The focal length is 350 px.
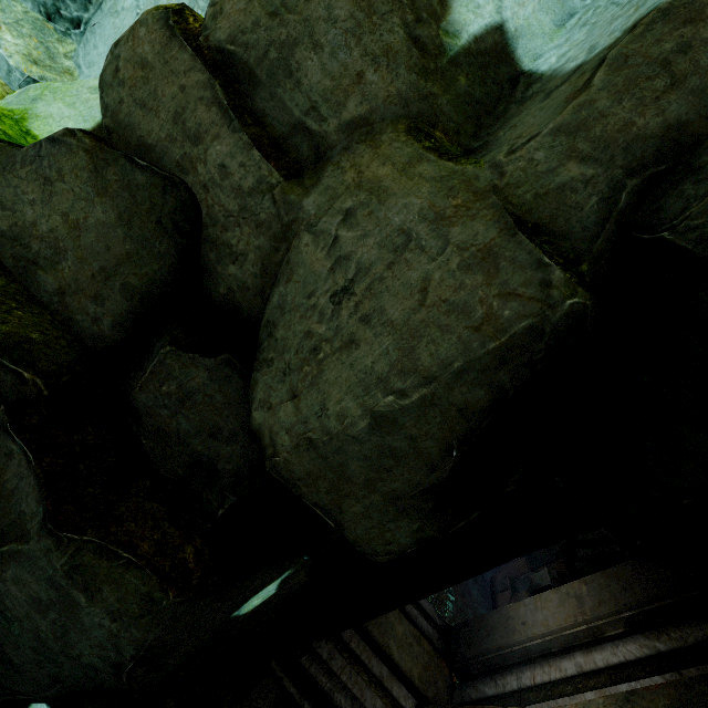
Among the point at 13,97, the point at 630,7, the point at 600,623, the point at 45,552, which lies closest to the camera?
the point at 630,7

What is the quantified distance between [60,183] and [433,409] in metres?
2.33

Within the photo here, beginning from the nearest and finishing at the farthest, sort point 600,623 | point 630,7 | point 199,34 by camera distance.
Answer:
point 630,7 < point 199,34 < point 600,623

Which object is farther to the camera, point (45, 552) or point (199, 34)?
point (199, 34)

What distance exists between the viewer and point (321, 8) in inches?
66.3

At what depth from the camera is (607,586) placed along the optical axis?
4152 millimetres

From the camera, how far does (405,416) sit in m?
1.41

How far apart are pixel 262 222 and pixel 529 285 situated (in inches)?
51.9

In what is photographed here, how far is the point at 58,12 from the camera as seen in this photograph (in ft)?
13.7

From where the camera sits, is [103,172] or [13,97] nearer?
[103,172]

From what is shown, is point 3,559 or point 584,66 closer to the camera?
point 584,66

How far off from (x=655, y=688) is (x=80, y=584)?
4.58 meters

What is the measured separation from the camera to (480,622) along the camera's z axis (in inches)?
195

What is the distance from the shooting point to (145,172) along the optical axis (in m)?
1.91

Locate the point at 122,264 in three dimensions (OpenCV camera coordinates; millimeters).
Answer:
(-1275, -490, 1947)

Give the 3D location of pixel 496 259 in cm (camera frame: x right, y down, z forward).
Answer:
(51, -34, 128)

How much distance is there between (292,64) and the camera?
68.9 inches

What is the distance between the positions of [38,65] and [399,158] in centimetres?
488

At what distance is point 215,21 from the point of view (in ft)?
6.02

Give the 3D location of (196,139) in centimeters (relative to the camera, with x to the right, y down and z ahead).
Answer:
(-82, -112, 185)

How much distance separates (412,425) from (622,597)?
4468mm

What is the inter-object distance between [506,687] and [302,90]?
241 inches

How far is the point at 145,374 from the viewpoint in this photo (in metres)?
2.02
